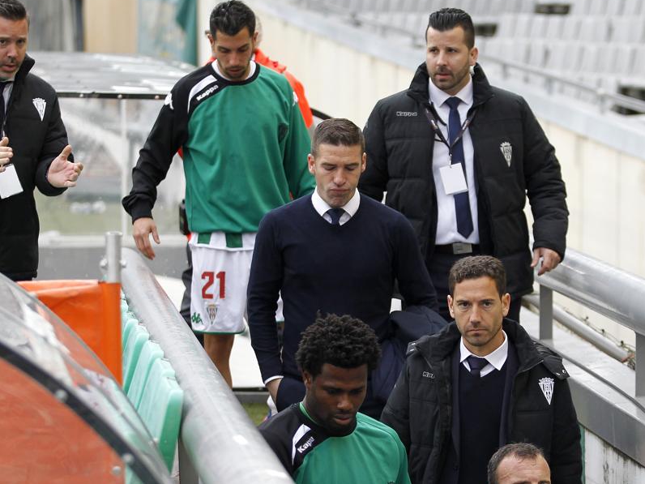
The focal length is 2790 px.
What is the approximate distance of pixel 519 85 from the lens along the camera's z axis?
2748cm

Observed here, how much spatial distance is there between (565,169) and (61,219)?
759 cm

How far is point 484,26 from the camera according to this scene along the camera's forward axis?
40.3m

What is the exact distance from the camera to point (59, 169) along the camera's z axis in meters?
9.61

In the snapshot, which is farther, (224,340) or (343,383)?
(224,340)

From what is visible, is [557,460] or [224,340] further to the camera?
[224,340]

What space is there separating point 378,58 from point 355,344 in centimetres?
2772

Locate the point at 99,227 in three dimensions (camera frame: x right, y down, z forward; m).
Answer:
(-1.48, -0.10, 18.41)

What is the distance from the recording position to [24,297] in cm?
573

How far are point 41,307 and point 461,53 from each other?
5269 mm

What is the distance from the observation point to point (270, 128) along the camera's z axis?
11051 mm

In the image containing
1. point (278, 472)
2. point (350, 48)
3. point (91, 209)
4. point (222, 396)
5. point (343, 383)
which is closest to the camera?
point (278, 472)

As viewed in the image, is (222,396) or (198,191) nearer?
(222,396)

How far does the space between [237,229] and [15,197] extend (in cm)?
110

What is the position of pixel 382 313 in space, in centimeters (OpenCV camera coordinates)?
(21, 25, 979)

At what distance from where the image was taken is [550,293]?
38.9 feet

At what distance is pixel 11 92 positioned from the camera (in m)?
10.2

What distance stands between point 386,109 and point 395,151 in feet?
0.62

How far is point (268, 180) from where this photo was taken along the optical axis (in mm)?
11158

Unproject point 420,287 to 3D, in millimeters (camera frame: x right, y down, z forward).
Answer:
(349, 161, 9871)

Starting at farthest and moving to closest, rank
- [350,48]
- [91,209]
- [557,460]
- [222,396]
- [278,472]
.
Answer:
[350,48], [91,209], [557,460], [222,396], [278,472]

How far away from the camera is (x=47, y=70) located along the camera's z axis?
18398 mm

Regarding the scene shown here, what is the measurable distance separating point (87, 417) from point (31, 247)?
581 cm
